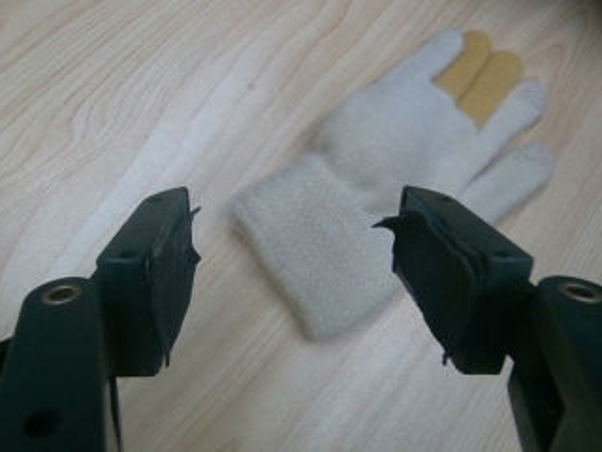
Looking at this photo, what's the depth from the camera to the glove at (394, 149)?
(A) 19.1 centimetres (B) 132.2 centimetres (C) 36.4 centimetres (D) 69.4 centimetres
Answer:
A
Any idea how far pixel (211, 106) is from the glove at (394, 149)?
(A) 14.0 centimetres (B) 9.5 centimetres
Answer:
B
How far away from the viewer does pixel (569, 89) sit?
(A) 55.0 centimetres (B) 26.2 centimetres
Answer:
B
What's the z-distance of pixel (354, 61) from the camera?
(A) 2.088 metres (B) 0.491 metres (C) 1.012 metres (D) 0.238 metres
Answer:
D
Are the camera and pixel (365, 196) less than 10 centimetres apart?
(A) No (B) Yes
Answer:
A
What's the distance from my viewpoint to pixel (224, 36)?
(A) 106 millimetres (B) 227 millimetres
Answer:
B
